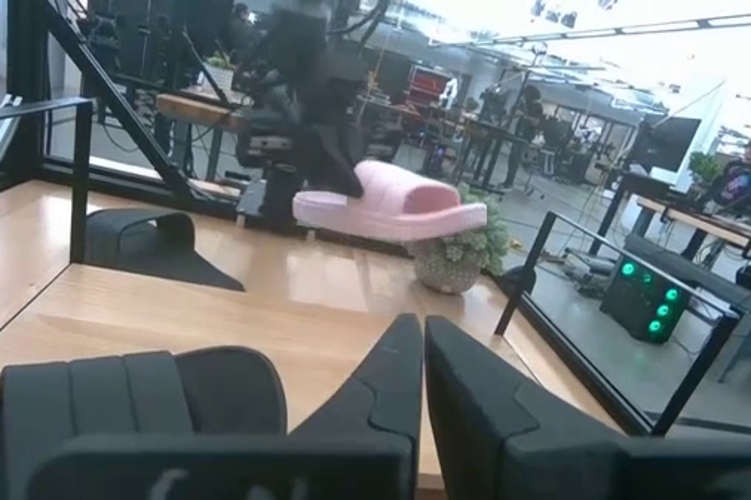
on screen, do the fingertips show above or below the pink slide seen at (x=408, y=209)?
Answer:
Below.
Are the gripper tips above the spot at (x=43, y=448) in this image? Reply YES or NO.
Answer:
YES.
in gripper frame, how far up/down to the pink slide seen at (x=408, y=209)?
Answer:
5.2 centimeters down.
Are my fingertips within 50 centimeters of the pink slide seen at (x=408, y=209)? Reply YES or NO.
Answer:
YES.
